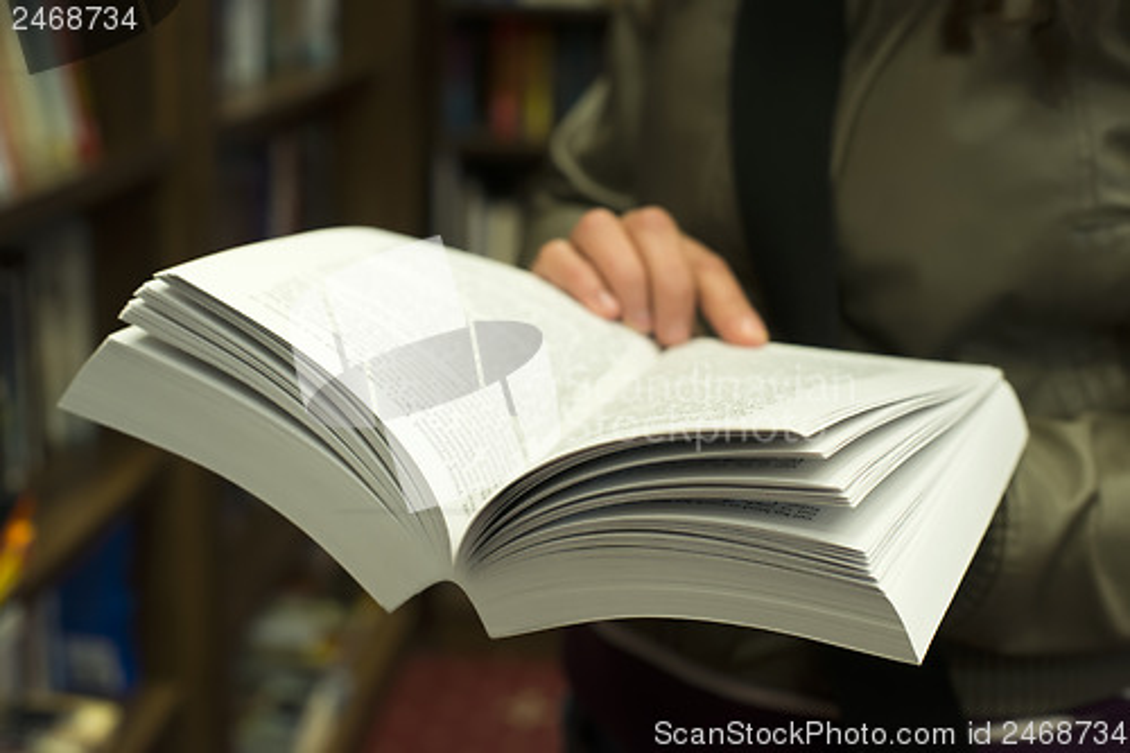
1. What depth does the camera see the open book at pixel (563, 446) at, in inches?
It's roughly 22.7 inches from the lens.
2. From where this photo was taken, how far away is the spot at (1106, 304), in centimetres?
That's 67.1 centimetres.
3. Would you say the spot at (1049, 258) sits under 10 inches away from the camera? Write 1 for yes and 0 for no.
0
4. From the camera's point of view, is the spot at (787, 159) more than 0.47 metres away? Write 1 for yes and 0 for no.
1
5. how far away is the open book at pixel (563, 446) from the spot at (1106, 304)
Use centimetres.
~21.0 centimetres
